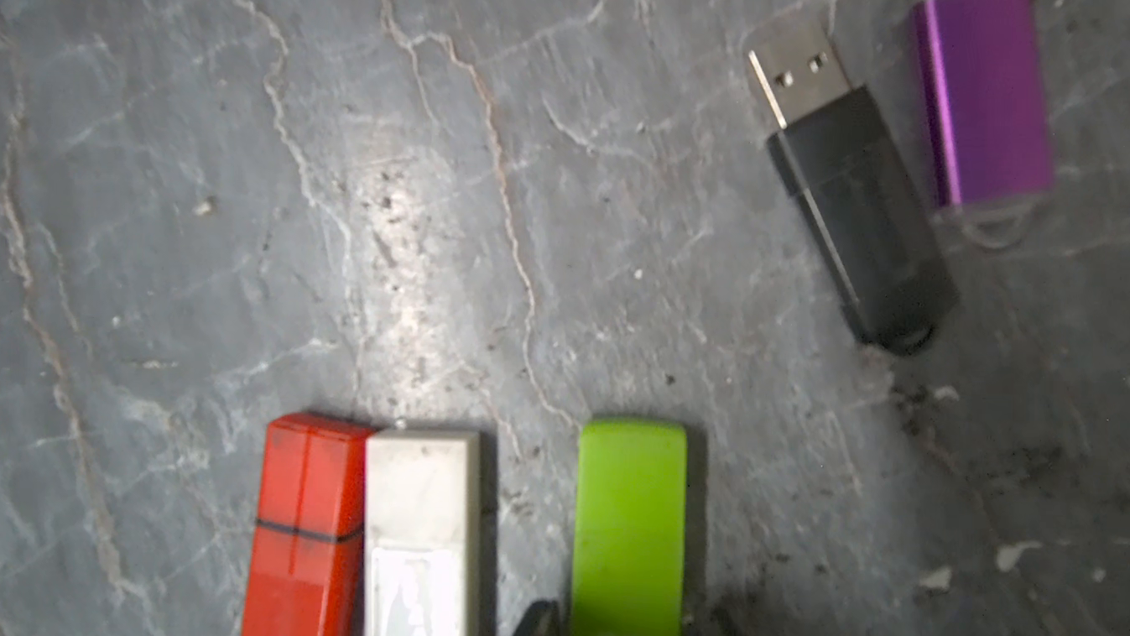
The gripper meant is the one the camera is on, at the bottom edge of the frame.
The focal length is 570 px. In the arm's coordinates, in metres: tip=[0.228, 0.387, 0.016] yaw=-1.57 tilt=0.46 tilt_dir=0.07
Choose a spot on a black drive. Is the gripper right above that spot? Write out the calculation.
Black drive: pixel (861, 214)
Where the gripper would land: (637, 630)
Gap right in the picture ≈ 0.035 m
Gap up in the picture ≈ 0.065 m
Picture right, in the arm's axes = (cos(yaw), sin(yaw)) = (cos(-1.57), sin(-1.57)) = (0.001, -1.000)
Picture up, in the arm's axes = (-sin(yaw), cos(yaw)) = (1.000, 0.001)
Move = gap right × picture right + gap up × picture up = 0.035 × (0.001, -1.000) + 0.065 × (1.000, 0.001) = (0.065, -0.035) m
Goal = tip + move = (0.228, 0.387) + (0.065, -0.035) = (0.293, 0.352) m
Length of the move = √(0.065² + (-0.035)²) = 0.074 m
Lined up (within 0.02 m)? 0.074 ≥ 0.02, so no
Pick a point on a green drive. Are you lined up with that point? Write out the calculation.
Green drive: pixel (628, 501)
Where the gripper would land: (637, 630)
Gap right in the picture ≈ -0.002 m
Gap up in the picture ≈ 0.022 m
Picture right, in the arm's axes = (cos(yaw), sin(yaw)) = (cos(-1.57), sin(-1.57)) = (0.001, -1.000)
Picture up, in the arm's axes = (-sin(yaw), cos(yaw)) = (1.000, 0.001)
Move = gap right × picture right + gap up × picture up = -0.002 × (0.001, -1.000) + 0.022 × (1.000, 0.001) = (0.022, 0.002) m
Goal = tip + move = (0.228, 0.387) + (0.022, 0.002) = (0.250, 0.389) m
Length of the move = √(0.022² + 0.002²) = 0.022 m
Lined up (within 0.02 m)? 0.022 ≥ 0.02, so no
